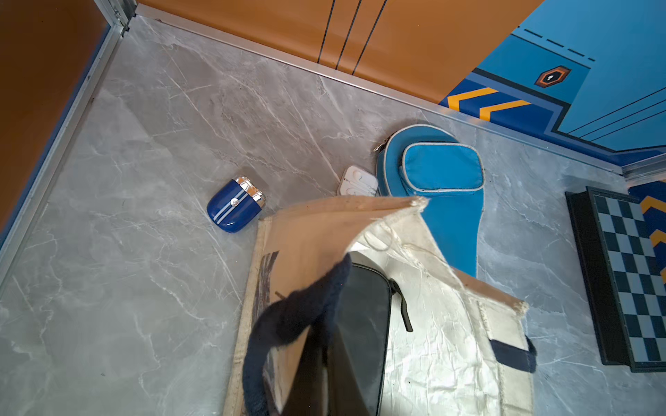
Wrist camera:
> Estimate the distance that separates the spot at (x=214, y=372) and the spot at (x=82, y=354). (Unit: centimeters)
14.3 cm.
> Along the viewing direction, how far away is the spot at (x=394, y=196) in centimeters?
37.8 cm.
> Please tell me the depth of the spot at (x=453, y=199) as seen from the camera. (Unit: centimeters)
39.5 cm.
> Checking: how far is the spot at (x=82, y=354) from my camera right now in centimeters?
26.0 cm.
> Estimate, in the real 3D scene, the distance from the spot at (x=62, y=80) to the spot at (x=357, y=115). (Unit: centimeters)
44.1 cm.
